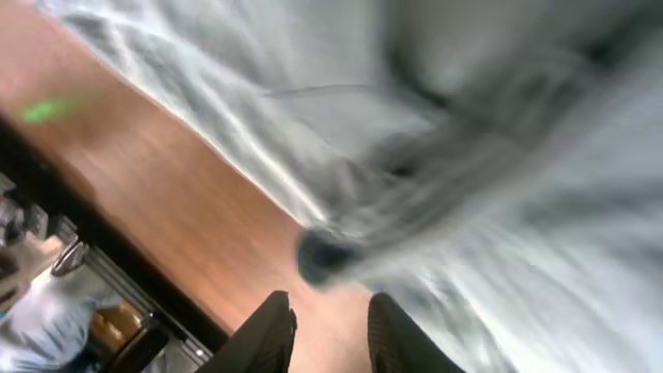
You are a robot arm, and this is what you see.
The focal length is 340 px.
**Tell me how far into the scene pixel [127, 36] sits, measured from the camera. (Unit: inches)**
6.9 inches

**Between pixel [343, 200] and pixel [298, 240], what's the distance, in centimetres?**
5.8 centimetres

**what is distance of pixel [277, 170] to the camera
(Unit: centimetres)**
18.0 centimetres

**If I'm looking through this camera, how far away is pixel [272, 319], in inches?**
2.9 inches

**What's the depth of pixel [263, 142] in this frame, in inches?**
6.8 inches

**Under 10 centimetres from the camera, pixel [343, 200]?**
no

